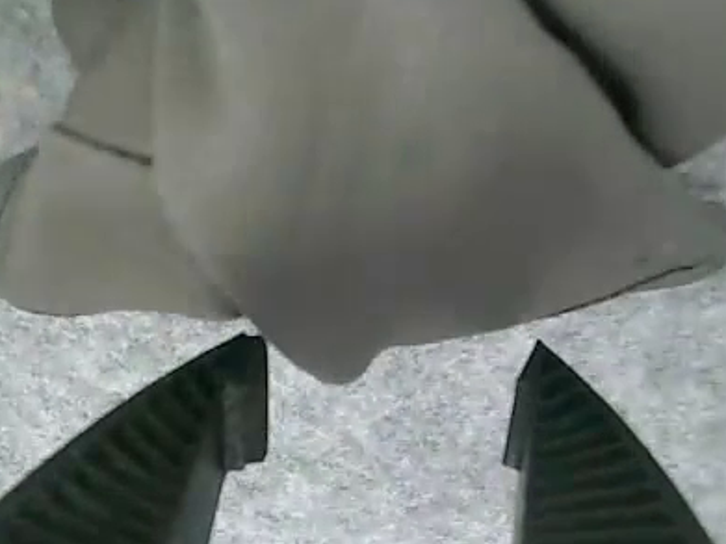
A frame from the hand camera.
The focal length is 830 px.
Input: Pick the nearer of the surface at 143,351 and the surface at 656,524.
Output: The surface at 656,524.
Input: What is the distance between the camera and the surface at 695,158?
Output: 14.5cm.
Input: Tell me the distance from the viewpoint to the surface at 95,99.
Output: 13.5cm.
